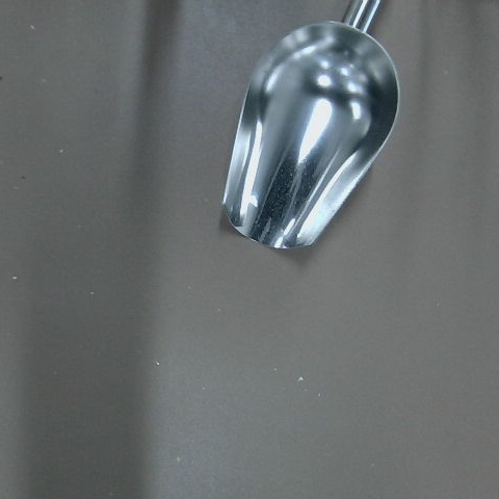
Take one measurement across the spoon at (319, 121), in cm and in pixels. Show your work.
Physical span ≈ 9.5 cm
Opposite edges: (246, 97), (384, 143)
Apparent span = √((384 − 246)² + (143 − 97)²) = 145 px
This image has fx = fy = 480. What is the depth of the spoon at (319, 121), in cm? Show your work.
Depth = focal length × physical span ÷ apparent span = 480 × 9.5 ÷ 145 = 31.4 cm
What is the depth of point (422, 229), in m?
0.344
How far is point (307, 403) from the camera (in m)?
0.340
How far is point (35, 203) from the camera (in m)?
0.340
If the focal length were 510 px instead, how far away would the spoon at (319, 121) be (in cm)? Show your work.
Depth = focal length × physical span ÷ apparent span = 510 × 9.5 ÷ 145 = 33.4 cm
